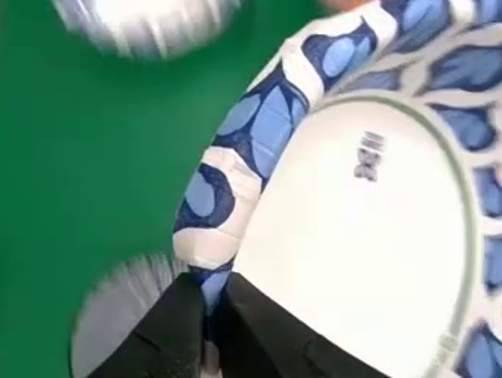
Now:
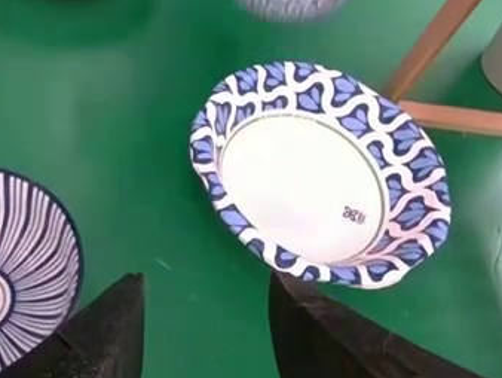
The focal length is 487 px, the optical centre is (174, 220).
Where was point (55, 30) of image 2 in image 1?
[170, 88]
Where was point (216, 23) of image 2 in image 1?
hidden
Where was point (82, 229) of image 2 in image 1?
hidden
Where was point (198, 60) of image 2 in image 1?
hidden
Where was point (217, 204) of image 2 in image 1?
hidden
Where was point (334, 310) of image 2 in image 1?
on the gripper
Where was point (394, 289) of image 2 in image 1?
out of view
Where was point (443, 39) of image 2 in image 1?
out of view
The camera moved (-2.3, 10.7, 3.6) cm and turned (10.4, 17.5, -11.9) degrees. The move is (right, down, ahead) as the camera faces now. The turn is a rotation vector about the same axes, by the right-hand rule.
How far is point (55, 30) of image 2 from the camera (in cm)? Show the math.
In image 1: (170, 88)
Lens distortion: small
Without the rotation = (170, 88) rotated by (-10.4, -17.5, 11.9) degrees = (39, 162)
Shift in y = 162 - 30 = 132 px
Pixels from centre = 162 - 220 = -58 px
Depth = (focal length * move down - pixels from centre * move ahead) / shift = (487 * 10.7 - (-58) * 3.6) / 132 = (5210.9 - (-208.8)) / 132 = 5419.7 / 132 = 41.1 cm
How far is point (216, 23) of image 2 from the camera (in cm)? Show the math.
In image 1: hidden, so can't triangulate
Estimated depth ~ 44.2 cm
